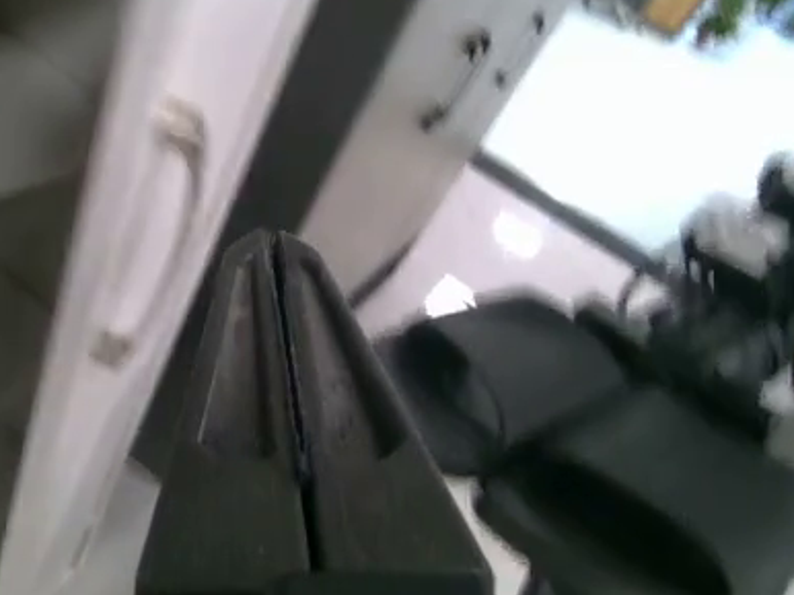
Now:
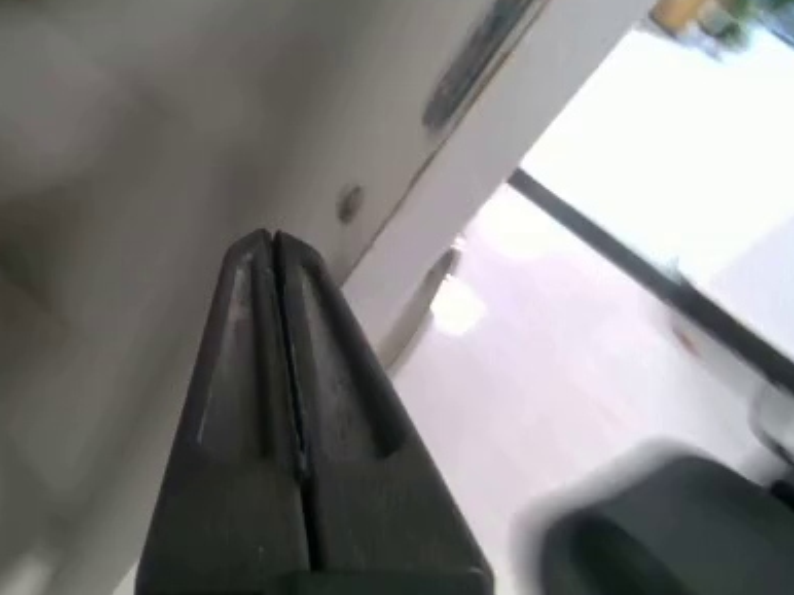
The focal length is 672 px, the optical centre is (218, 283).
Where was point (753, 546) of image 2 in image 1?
[622, 442]
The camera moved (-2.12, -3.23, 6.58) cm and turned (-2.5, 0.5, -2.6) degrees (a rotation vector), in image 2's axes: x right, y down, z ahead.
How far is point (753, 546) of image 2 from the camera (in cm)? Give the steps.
In image 1: (622, 442)
Lens distortion: too large to triangulate
Estimated depth: about 25.9 cm
